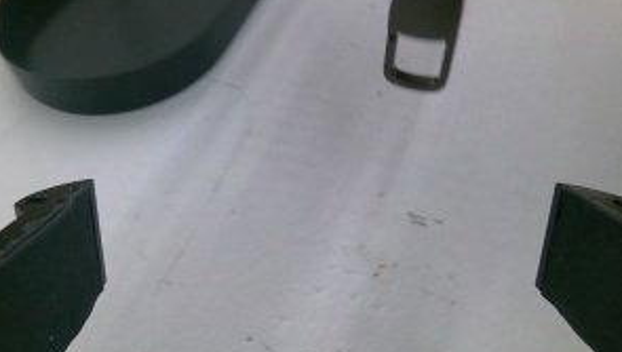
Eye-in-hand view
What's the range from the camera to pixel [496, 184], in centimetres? 23.6 centimetres
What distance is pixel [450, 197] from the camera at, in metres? 0.232 metres
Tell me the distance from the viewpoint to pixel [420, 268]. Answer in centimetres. 21.0 centimetres
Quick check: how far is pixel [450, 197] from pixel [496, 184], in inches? 1.0 inches
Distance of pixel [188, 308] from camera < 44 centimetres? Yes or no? yes
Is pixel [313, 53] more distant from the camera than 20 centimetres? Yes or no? yes
